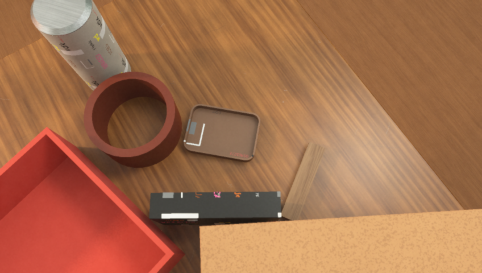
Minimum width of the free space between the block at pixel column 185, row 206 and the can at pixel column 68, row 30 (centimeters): 14.1 cm
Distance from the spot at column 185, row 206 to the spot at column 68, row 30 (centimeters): 18.0 cm
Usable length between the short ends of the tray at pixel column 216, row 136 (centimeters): 7.5 cm
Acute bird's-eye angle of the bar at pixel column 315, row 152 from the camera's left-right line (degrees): 67 deg
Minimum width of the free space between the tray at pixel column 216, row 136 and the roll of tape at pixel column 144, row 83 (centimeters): 0.7 cm
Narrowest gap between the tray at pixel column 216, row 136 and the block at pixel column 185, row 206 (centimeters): 4.4 cm
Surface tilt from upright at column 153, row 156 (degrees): 0 deg
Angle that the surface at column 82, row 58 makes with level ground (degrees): 90 deg
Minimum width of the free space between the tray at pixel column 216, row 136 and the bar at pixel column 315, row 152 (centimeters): 5.0 cm
